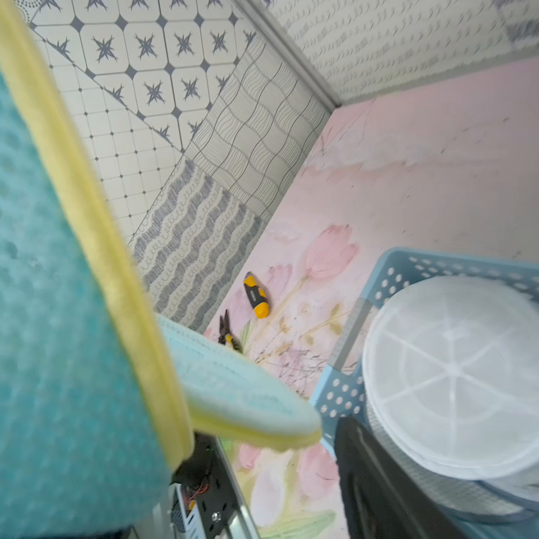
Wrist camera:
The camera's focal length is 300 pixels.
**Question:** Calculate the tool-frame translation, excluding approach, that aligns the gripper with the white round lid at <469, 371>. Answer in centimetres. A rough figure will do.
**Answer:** 21 cm to the right, 11 cm down

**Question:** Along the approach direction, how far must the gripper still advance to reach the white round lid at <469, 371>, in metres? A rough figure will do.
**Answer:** 0.14 m

